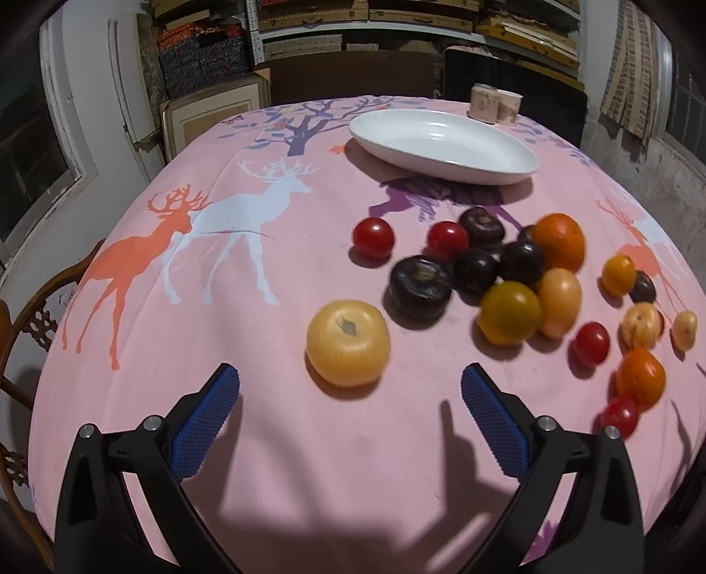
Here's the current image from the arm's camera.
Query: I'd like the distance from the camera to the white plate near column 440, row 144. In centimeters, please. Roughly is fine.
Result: The white plate near column 440, row 144 sits about 33 centimeters away.
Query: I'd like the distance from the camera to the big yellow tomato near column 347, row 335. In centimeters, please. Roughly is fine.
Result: The big yellow tomato near column 347, row 335 sits about 12 centimeters away.
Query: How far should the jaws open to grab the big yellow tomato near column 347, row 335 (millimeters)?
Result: That'd be about 40 millimeters.
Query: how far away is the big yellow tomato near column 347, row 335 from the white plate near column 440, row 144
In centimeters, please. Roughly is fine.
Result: About 34 centimeters apart.
